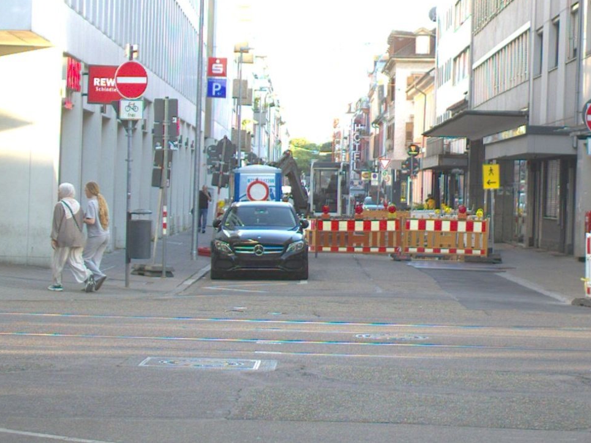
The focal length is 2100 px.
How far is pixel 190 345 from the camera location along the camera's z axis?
21146 mm

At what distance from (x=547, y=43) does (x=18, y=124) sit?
3358 centimetres

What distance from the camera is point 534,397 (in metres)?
16.5

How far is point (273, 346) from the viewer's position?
2149cm

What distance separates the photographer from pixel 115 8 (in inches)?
1701

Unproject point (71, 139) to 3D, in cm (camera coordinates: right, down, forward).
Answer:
(-388, -142, 3655)

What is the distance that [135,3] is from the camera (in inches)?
1875

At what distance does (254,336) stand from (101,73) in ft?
60.9

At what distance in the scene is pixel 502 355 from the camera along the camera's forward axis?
69.2 feet

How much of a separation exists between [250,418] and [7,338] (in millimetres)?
7619

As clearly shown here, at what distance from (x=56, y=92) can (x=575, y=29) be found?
2722 centimetres

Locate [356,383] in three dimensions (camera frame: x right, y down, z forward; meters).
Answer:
(0.50, 1.31, 17.12)

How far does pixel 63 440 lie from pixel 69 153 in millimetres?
23921

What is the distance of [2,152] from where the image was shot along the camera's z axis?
36527 millimetres

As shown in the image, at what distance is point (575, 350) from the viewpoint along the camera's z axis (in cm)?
2178

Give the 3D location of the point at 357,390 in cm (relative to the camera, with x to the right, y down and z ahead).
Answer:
(49, 132, 1652)

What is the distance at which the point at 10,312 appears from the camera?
26065 millimetres
